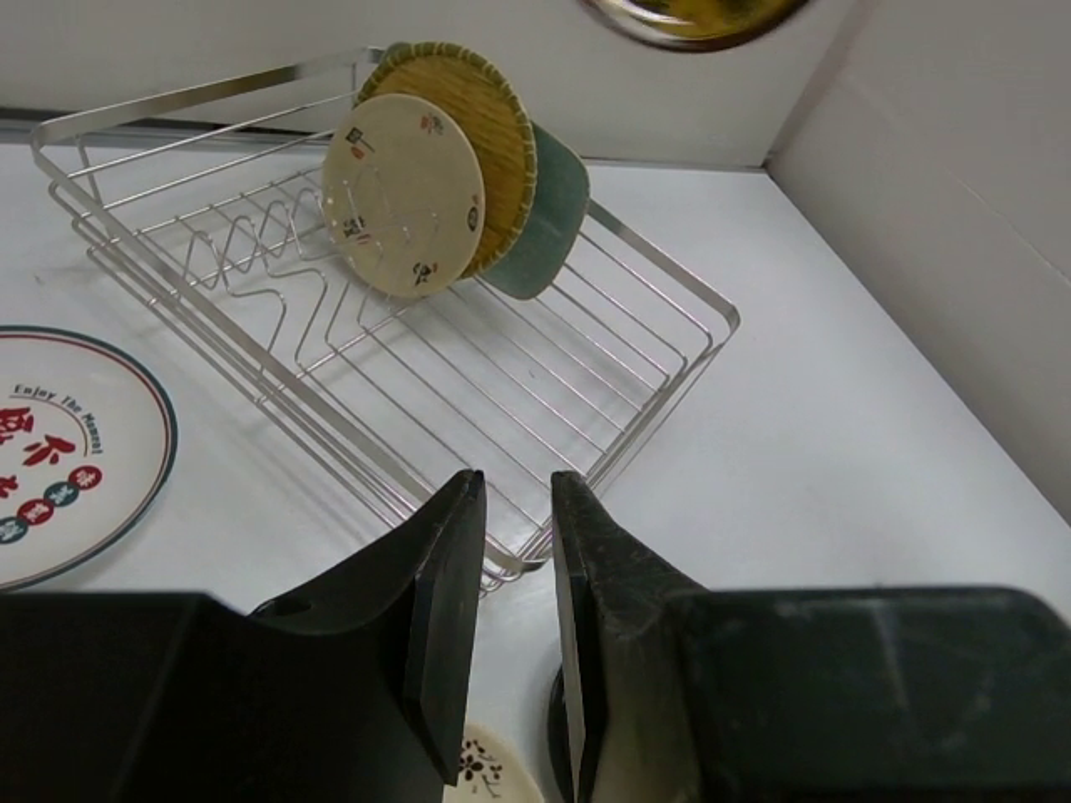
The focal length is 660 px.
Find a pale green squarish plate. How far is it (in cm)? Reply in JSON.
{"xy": [529, 266], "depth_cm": 52.4}
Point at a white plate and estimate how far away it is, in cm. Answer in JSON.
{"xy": [87, 419], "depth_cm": 40.0}
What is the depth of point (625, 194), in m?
0.778
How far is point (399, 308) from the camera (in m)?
0.546
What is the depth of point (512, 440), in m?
0.503
